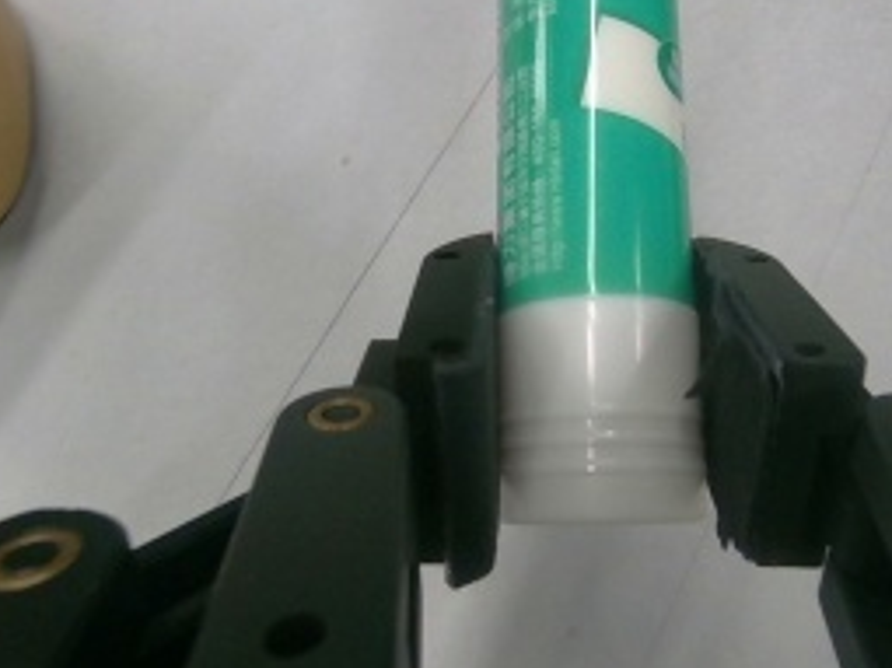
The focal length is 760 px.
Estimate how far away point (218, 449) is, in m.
0.158
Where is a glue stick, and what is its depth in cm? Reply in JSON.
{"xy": [599, 417], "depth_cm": 7.5}
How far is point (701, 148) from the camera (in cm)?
18.3
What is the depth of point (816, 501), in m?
0.071
